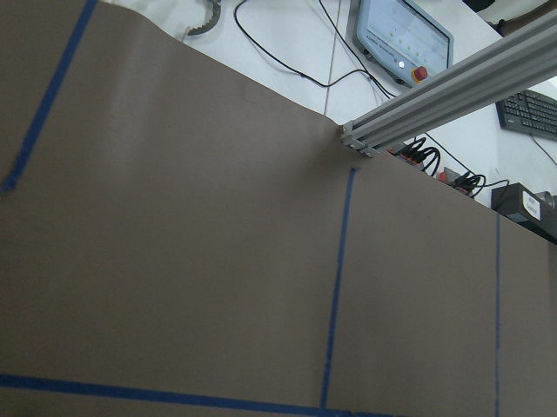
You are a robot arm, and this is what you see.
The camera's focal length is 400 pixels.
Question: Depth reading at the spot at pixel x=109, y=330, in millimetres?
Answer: 386 millimetres

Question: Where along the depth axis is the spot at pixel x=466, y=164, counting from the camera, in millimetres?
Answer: 971 millimetres

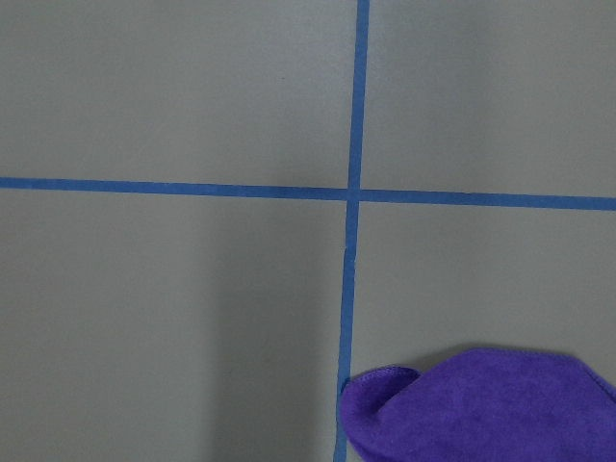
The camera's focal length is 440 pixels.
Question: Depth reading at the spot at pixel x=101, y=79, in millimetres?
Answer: 397 millimetres

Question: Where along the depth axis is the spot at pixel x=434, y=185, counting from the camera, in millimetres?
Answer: 356 millimetres

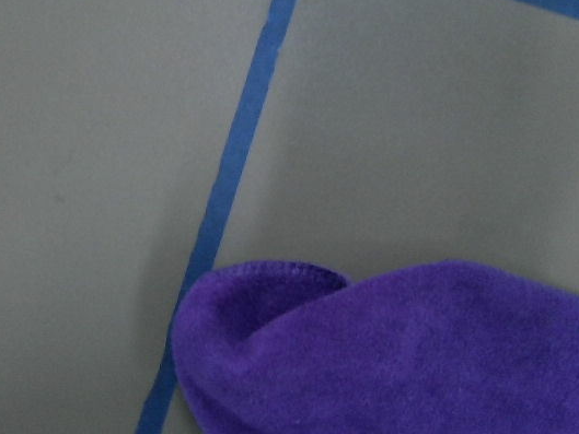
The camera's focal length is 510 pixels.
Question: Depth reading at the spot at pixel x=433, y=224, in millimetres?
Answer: 211 millimetres

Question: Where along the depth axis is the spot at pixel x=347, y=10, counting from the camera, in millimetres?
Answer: 209 millimetres

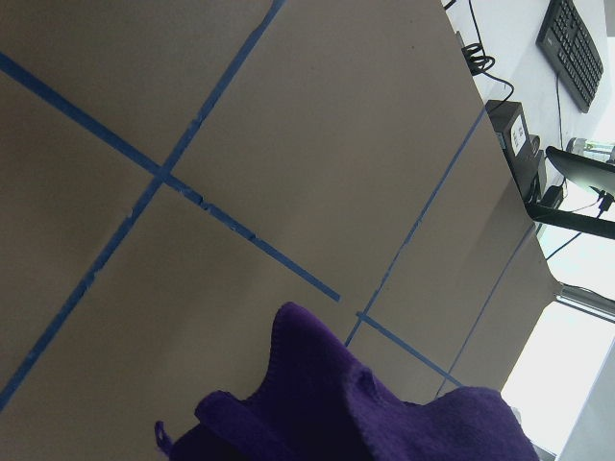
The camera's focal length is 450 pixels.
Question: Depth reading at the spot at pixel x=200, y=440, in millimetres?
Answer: 225 millimetres

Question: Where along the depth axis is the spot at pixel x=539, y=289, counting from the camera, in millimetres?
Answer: 1228 millimetres

